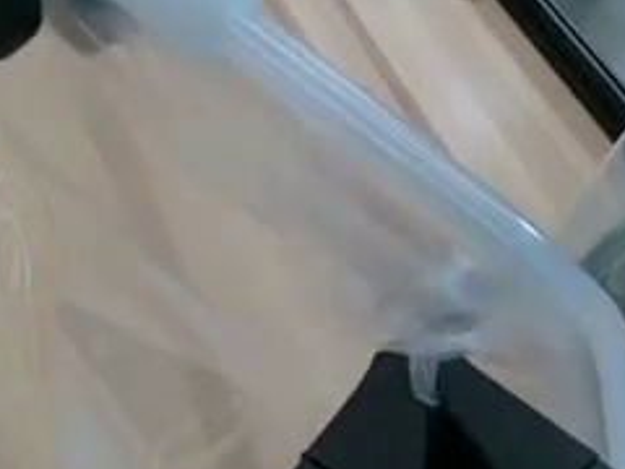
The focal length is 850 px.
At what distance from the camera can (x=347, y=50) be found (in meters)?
0.424

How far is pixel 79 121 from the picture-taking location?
0.307 m

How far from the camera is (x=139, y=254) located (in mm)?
277

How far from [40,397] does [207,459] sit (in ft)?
0.160

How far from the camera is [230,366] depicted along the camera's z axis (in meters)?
0.262

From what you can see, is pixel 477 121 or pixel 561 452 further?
pixel 477 121

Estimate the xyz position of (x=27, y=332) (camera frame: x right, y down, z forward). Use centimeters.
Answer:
(-8.0, 2.8, 23.9)

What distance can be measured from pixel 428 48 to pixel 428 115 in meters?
0.067

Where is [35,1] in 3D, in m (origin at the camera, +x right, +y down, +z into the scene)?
(-0.029, -0.025, 0.090)

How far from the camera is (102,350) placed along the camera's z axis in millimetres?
246

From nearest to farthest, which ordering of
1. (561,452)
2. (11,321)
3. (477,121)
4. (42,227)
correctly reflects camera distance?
(561,452)
(11,321)
(42,227)
(477,121)

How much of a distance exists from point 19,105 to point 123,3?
217 millimetres

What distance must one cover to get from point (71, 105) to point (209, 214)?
6.5 cm

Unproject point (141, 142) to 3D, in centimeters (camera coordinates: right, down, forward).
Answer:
(-6.3, -3.4, 31.4)

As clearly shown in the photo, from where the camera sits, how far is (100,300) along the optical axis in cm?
25.8

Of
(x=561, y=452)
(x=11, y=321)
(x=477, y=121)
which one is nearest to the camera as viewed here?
(x=561, y=452)

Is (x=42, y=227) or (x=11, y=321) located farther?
(x=42, y=227)

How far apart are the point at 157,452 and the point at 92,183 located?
0.101 metres

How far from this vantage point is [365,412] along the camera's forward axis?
0.268 feet

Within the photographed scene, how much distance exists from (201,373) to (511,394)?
0.590ft

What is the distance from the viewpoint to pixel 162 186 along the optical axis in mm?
303

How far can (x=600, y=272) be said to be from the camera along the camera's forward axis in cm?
33.4
